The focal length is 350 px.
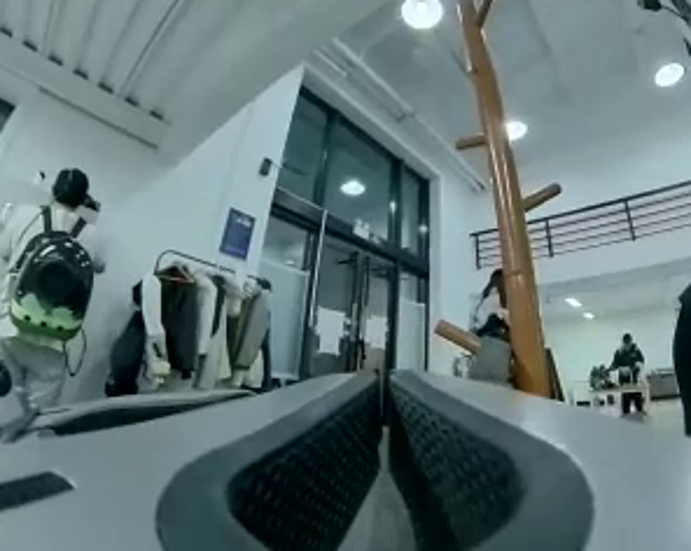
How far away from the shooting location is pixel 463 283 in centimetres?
581.4

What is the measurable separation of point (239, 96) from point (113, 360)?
6.425ft

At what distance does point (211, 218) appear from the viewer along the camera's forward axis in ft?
10.203

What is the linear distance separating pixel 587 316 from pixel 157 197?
6.265 m

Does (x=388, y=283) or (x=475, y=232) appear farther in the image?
(x=475, y=232)

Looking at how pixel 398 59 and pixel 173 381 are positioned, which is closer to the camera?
pixel 173 381

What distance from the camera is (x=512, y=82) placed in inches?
164.96

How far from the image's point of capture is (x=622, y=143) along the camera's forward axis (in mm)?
4505

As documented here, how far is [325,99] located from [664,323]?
6137mm

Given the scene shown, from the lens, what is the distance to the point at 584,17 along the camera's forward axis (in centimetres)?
297.0

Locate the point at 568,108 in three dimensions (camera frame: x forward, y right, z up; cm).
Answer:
(452.3, 356.0, 254.8)

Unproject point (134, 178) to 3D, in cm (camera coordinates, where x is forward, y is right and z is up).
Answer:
(267.4, -177.7, 73.4)

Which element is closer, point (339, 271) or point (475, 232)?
point (339, 271)

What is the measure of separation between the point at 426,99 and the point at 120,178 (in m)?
4.118

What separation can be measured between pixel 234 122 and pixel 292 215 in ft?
4.100

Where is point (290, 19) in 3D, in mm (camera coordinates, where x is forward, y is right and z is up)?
(1443, -302, 1233)

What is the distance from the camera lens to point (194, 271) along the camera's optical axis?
2741mm

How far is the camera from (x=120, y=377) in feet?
7.322

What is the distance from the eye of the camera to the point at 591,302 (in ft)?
16.922

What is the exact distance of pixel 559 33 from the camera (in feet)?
10.789

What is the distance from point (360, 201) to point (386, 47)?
213.8 cm
